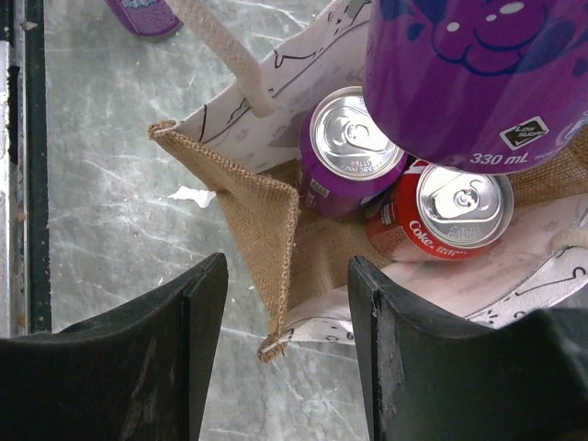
depth from camera for the surface at [275, 161]
Round it.
27 cm
Compare the surface at [159, 80] with the surface at [430, 186]: which one is closer to the camera?
the surface at [430, 186]
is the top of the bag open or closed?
It's open, with the inside showing.
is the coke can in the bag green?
No, the Coke can is red.
How far is the red Coke can at [450, 211] from me, looking through this camera? Round it.
19 cm
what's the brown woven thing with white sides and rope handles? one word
Bag
Which object has the greater depth, the surface at [270, 372] or the purple can at [354, 147]?
the surface at [270, 372]
